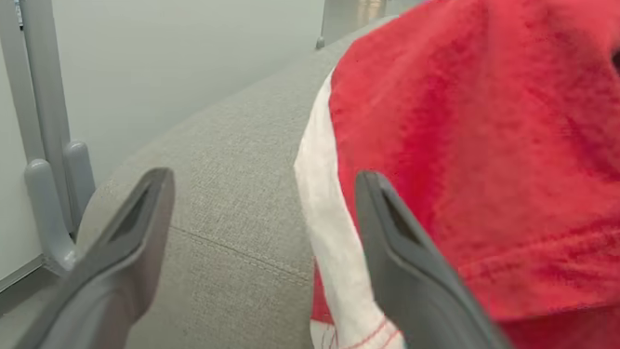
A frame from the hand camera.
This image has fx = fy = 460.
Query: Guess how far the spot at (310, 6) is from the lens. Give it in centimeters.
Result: 134.8 centimeters.
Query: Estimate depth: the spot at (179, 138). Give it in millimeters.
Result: 506 millimeters.
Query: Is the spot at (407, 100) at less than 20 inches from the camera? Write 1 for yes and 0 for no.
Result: 1
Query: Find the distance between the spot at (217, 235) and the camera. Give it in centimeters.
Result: That's 38.3 centimeters.
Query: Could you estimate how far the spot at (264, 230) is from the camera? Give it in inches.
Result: The spot at (264, 230) sits about 15.0 inches away.
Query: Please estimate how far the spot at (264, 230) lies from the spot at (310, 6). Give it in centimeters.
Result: roughly 110.4 centimeters
